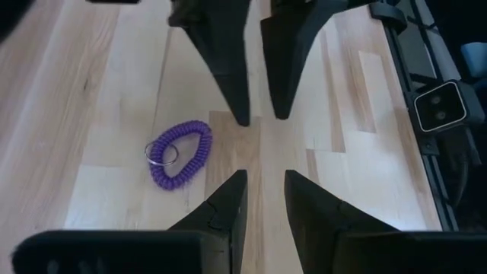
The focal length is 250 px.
- the purple spring keychain z-depth: 196 mm
- the purple spring keychain grasp width: 39 mm
- approx. length of the purple spring keychain: 56 mm
